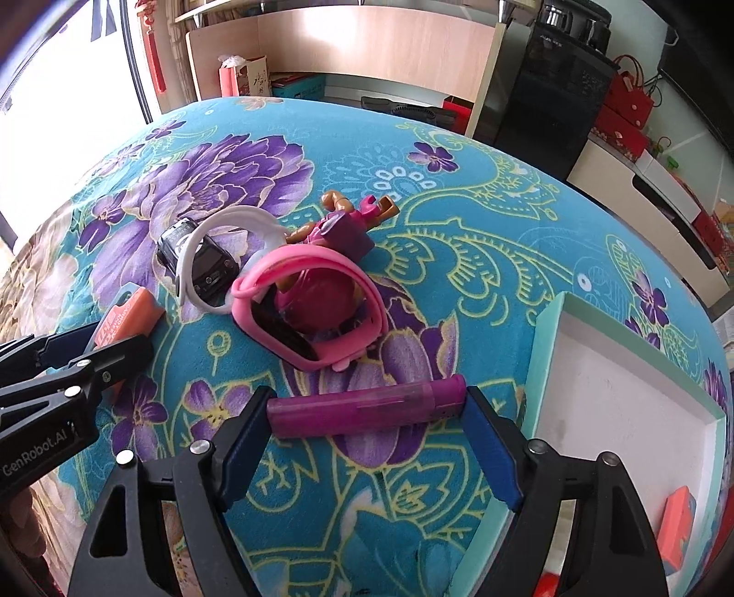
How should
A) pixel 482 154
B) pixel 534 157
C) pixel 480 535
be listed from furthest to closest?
pixel 534 157 → pixel 482 154 → pixel 480 535

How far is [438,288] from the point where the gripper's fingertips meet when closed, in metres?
0.070

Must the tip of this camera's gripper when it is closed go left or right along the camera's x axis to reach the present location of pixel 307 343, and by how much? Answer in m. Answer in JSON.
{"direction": "left", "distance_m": 0.027}

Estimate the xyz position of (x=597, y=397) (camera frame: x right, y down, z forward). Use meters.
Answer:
(0.140, 0.049, 0.122)

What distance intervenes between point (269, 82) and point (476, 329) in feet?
4.914

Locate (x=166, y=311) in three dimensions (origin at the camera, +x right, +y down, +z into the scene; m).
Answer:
(-0.117, -0.003, 0.135)

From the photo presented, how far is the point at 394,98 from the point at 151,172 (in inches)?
56.41

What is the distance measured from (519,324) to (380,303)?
8.8 centimetres

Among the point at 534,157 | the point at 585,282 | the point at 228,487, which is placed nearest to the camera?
the point at 228,487

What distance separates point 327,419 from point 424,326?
0.069 meters

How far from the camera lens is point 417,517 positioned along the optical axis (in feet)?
0.322

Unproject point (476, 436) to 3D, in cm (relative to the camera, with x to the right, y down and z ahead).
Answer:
(4.2, 4.5, 9.3)

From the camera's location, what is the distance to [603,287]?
6.31 inches

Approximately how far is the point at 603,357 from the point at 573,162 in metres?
1.091

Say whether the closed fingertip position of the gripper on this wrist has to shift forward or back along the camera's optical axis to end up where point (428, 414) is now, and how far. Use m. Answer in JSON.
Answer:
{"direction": "back", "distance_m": 0.022}

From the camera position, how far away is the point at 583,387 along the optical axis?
0.410 ft

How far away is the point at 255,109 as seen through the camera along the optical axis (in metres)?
0.265

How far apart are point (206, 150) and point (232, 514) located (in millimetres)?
302

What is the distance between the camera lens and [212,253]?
0.128m

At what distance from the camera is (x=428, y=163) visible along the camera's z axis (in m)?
0.203

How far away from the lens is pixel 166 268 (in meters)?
0.149

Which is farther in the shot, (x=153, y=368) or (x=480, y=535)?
(x=153, y=368)

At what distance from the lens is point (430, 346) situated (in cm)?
13.9

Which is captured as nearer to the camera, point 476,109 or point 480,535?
point 480,535

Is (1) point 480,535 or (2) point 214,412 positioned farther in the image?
(2) point 214,412

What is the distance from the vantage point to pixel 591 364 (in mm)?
132

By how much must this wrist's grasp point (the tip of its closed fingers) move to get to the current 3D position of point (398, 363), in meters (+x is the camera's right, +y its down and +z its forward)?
(0.015, -0.013, 0.005)
